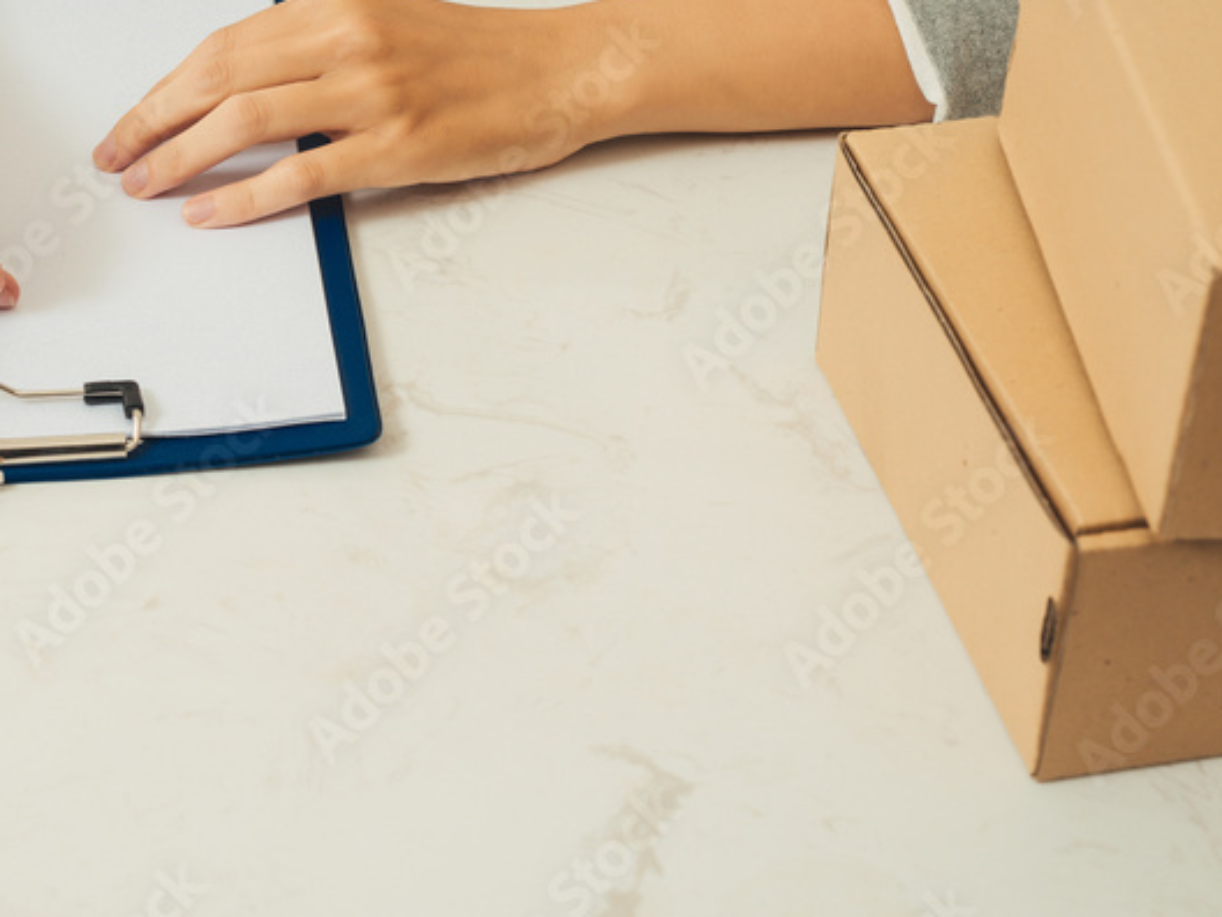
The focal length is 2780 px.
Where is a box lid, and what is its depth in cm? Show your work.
Location: (998, 309)
Opposite edges: (906, 133), (1114, 526)
Size in pixels = sqrt((1114 - 906)^2 + (526 - 133)^2) = 445 px
Physical size ≈ 11.8 cm
Depth = focal length * physical size / size in pixels = 2780 * 11.8 / 445 = 73.7 cm
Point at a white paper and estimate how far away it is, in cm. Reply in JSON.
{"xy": [42, 218], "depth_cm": 86.3}
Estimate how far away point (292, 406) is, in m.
0.81
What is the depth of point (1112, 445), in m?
0.70
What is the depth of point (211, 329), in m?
0.83
